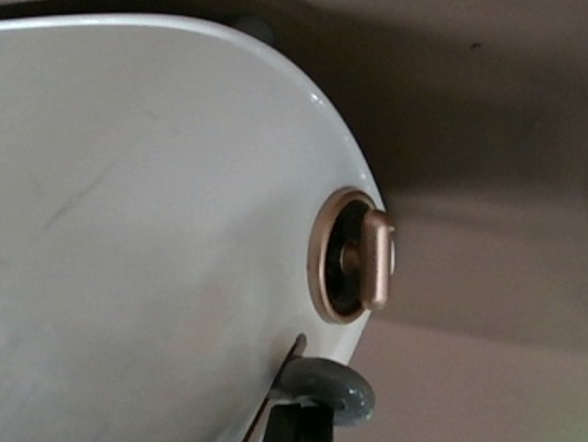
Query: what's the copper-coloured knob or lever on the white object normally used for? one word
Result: control
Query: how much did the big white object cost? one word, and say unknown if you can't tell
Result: unknown
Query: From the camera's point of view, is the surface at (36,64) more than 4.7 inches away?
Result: Yes
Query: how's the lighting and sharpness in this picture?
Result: dim and a bit soft
